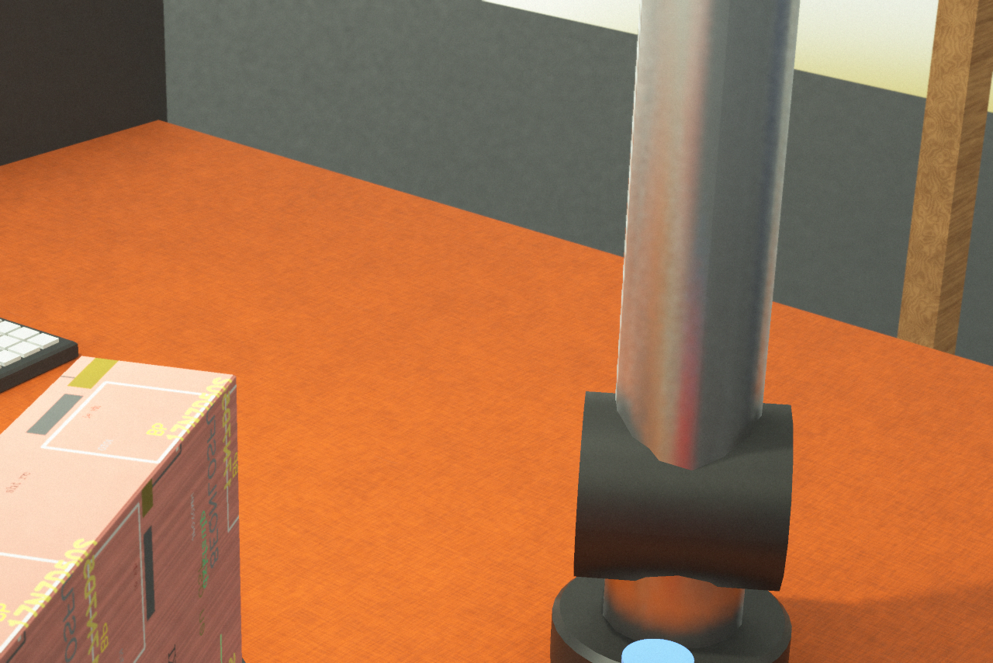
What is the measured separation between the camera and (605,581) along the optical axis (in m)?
1.07

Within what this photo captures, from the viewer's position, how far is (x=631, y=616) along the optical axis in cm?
105.7

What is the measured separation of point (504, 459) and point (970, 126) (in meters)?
1.11

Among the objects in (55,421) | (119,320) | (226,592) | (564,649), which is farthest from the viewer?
(119,320)

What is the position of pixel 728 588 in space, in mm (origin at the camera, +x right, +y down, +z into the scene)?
(123, 136, 1050)

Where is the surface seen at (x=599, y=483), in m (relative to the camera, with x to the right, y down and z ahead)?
(0.052, 0.077, 1.012)

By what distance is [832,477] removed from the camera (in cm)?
131.9

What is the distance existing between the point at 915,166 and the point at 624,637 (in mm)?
4059

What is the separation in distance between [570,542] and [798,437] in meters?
0.23

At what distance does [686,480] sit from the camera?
1.01 metres

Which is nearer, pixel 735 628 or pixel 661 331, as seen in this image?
pixel 661 331

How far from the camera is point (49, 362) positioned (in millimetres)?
1428

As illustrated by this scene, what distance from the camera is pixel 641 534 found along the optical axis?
3.329ft

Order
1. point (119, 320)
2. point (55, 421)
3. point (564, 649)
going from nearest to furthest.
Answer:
point (55, 421) → point (564, 649) → point (119, 320)

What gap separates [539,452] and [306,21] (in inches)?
192.17

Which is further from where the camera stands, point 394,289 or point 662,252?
point 394,289

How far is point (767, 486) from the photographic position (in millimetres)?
1008

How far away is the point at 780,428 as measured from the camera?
1.02 m

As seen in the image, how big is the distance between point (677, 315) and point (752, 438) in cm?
8.3

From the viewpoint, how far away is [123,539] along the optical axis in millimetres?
591

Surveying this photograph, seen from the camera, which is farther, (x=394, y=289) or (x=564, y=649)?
(x=394, y=289)

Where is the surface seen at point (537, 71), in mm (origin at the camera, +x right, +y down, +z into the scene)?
(116, -738, 5647)

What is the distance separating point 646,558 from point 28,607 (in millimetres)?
531
